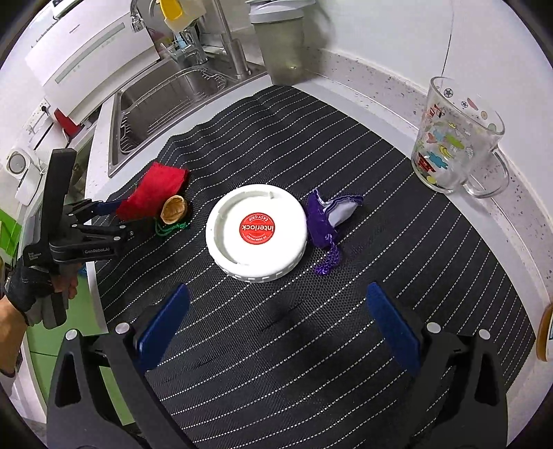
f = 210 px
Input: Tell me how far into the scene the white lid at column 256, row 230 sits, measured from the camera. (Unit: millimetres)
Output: 196 mm
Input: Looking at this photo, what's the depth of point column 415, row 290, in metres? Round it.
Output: 0.16 m
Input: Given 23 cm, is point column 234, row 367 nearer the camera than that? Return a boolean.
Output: true
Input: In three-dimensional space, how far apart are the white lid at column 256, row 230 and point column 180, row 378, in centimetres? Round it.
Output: 17 cm
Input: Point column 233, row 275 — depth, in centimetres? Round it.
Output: 18 cm
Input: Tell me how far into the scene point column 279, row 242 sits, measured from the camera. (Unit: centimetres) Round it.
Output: 19 cm
